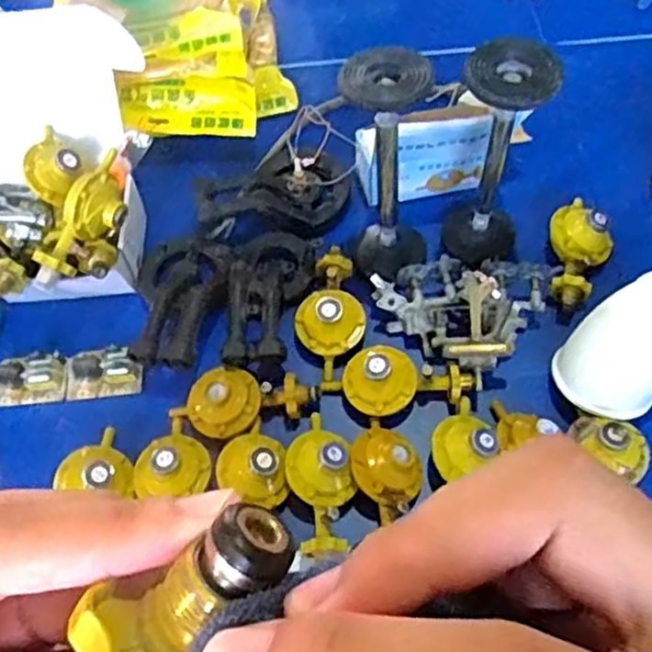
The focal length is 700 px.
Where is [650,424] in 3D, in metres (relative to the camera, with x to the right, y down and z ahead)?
(0.375, 0.114, 0.806)

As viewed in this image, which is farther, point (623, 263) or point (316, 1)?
point (316, 1)

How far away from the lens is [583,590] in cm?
11.9

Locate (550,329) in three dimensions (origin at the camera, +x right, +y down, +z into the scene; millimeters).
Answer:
(269, 4, 835)

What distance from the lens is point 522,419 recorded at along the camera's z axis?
74.6 centimetres

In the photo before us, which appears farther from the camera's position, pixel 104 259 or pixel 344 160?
pixel 344 160

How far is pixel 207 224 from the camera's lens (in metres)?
0.912

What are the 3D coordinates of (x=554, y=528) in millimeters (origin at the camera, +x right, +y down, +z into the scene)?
(39, 34, 118)

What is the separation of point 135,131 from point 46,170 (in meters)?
0.118

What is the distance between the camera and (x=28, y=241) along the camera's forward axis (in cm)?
81.8

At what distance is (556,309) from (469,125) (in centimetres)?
24.6

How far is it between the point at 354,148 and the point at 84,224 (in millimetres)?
371

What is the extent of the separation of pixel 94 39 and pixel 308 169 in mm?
306

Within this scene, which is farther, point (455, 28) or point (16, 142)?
point (455, 28)

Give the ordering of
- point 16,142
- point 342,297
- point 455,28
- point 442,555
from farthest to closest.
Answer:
point 455,28
point 16,142
point 342,297
point 442,555

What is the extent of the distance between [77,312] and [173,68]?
1.191ft

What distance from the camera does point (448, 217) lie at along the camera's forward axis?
0.921 meters

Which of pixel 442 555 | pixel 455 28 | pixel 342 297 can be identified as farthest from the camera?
pixel 455 28

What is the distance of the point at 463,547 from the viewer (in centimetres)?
12.0

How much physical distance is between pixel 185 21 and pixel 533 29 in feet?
1.824

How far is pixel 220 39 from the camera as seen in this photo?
0.958 m

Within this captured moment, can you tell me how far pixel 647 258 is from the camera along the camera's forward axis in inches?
34.38

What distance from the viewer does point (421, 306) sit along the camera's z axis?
32.66 inches
